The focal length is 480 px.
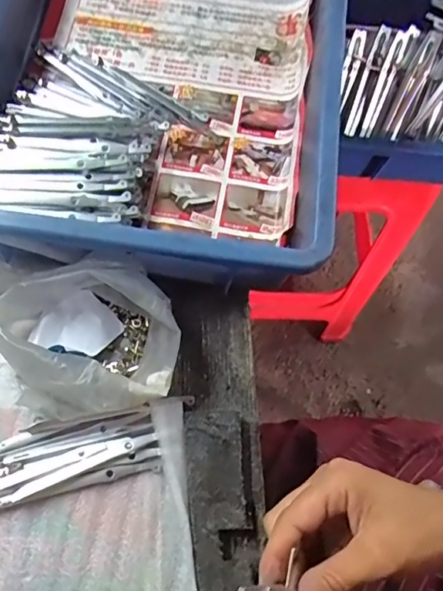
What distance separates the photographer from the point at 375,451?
0.500m

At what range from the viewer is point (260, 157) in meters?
0.455

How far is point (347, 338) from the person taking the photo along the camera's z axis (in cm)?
108.4

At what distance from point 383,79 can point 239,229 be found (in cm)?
30.4

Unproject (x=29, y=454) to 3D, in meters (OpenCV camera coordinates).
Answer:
(-0.136, 0.112, 0.313)

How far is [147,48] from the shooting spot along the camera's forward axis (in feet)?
1.604

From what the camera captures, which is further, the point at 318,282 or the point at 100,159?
the point at 318,282

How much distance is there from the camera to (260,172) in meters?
0.451

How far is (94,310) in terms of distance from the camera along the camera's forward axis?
1.199 ft

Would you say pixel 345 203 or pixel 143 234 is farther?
pixel 345 203

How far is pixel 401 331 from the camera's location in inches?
43.82

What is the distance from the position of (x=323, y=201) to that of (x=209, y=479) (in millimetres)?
204

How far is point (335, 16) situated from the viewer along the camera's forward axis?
43.8 centimetres

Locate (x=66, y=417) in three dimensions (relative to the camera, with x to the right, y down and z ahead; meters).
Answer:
(-0.109, 0.086, 0.318)

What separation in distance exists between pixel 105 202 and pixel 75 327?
99 mm

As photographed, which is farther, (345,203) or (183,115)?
(345,203)

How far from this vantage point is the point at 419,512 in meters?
0.267

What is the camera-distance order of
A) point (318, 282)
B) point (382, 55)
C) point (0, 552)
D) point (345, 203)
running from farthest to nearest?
1. point (318, 282)
2. point (345, 203)
3. point (382, 55)
4. point (0, 552)

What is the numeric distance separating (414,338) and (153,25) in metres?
0.852

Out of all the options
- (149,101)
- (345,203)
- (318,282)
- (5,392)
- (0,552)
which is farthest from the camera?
(318,282)

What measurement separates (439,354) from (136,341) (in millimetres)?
915

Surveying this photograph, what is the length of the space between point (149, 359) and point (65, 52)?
11.98 inches

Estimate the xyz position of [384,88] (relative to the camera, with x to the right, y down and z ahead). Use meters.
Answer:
(0.173, -0.224, 0.614)
